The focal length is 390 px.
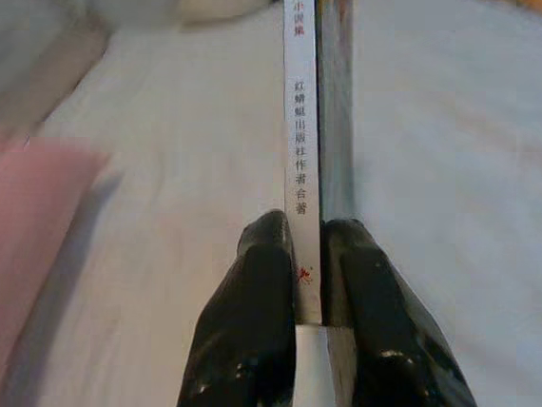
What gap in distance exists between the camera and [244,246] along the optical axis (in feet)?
0.249

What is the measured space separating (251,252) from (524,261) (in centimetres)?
24.8

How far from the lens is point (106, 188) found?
43.7 centimetres

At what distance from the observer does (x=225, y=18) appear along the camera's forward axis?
89.3 cm

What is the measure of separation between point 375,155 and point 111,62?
70.8 centimetres

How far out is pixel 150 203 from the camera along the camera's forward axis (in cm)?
39.6

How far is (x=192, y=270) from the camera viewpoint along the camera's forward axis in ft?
1.015

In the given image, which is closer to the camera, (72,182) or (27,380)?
(27,380)

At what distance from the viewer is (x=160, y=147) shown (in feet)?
1.610

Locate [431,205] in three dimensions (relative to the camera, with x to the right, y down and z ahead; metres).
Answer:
(0.129, 0.002, 0.310)

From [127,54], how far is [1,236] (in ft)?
2.373

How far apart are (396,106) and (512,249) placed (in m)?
0.234

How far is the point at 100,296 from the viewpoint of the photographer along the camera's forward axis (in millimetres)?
308

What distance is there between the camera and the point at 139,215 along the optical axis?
385 mm

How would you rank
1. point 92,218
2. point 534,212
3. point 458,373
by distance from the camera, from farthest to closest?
point 92,218, point 534,212, point 458,373

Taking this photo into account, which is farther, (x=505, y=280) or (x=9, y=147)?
(x=9, y=147)

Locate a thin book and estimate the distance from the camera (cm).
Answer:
[316,112], 8.4 cm

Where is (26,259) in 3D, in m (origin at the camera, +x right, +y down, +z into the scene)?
(-0.167, 0.038, 0.266)
